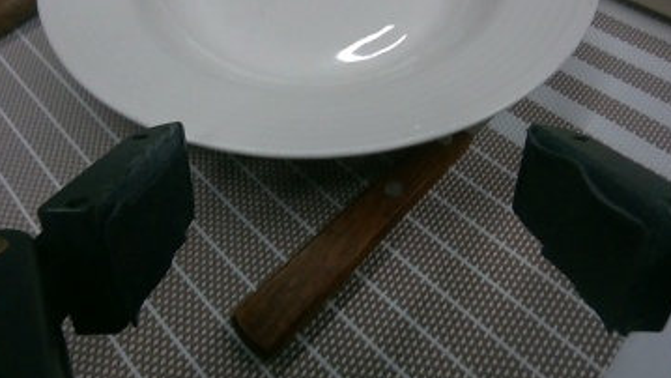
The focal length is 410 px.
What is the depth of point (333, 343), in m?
0.117
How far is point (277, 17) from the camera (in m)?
0.180
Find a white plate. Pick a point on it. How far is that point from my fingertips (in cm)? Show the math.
Where the fingertips would meet: at (363, 168), depth: about 11.2 cm
White plate: at (305, 29), depth: about 17.6 cm
Forward = object depth - fingertip depth = 17.6 - 11.2 = 6.4 cm
Right of the fingertips: about -1.9 cm
Down from the fingertips: about -5.9 cm
Total distance = sqrt(forward^2 + right^2 + down^2) = sqrt(6.4^2 + (-1.9)^2 + (-5.9)^2) = 8.9 cm
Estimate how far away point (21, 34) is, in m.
0.186
